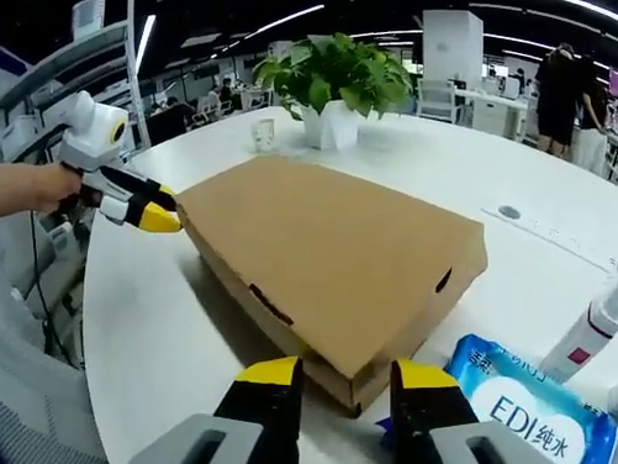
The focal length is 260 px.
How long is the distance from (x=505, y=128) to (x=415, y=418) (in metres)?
3.15

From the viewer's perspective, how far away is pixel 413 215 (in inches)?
6.81

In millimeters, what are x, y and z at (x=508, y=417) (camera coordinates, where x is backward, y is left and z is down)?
(-95, -119, 118)

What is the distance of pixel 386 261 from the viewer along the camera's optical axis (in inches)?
5.49

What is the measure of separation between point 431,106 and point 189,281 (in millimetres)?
3266

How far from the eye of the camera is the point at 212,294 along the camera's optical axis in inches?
10.84

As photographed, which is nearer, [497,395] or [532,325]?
[497,395]

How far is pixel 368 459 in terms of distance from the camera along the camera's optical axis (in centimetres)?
12.3

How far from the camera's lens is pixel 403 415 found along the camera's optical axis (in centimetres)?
6.1

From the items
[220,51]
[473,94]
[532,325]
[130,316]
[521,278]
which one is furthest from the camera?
[220,51]

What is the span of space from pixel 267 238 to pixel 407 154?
0.51m

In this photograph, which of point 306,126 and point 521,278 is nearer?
point 521,278

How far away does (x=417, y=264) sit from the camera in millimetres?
133

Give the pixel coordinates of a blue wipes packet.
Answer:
(556, 427)

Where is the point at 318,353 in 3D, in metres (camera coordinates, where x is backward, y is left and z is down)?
(-0.103, -0.003, 0.052)

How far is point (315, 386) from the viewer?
0.578 ft

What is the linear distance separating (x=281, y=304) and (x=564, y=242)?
41.1 cm

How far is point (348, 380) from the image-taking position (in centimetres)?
9.2
